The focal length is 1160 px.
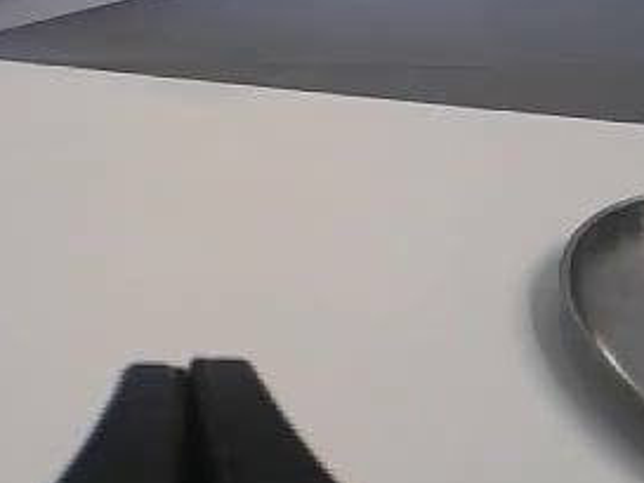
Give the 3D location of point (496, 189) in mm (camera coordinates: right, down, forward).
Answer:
(88, -27, 607)

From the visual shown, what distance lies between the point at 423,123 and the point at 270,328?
22.8 centimetres

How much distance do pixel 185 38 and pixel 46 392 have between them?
0.69 metres

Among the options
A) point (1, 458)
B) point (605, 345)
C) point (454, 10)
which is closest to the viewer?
point (1, 458)

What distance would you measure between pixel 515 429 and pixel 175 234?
0.18 m

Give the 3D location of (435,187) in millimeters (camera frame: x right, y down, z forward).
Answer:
(57, -28, 602)

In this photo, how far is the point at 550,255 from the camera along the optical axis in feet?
1.83

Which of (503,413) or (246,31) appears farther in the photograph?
(246,31)

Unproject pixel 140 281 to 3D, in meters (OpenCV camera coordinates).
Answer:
(-0.078, 0.018, 0.498)

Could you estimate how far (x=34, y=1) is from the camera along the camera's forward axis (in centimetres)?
105.9

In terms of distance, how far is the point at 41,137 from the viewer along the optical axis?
1.971 ft

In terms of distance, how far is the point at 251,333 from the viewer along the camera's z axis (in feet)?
1.56

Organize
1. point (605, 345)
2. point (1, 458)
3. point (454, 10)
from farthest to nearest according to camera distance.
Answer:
point (454, 10), point (605, 345), point (1, 458)

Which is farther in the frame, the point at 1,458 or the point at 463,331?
the point at 463,331

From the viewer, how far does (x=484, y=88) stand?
1079mm

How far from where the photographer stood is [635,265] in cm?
55.2

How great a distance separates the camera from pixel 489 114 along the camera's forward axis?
68.7 cm

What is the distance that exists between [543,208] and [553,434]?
0.17 m

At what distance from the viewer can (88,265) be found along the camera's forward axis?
0.50 m

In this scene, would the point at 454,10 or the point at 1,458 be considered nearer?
the point at 1,458

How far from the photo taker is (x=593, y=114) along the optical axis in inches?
42.94

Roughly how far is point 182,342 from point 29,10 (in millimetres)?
690

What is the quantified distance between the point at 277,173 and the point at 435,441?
0.669ft
